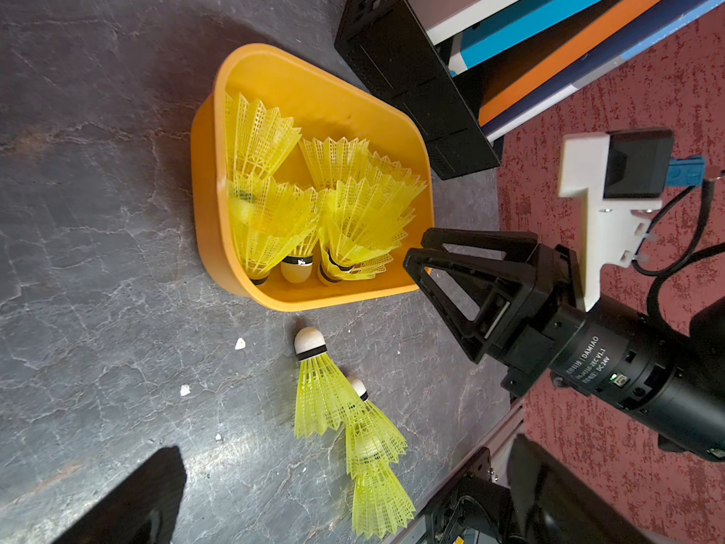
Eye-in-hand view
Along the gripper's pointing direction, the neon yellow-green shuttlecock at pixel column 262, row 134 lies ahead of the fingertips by 182 millimetres.
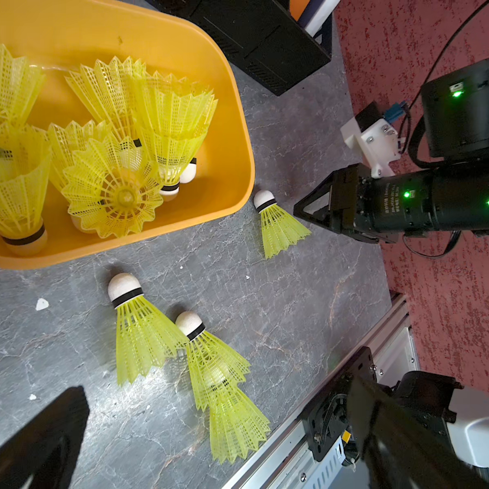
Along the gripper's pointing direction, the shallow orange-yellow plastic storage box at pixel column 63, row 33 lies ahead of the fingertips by 188 millimetres.
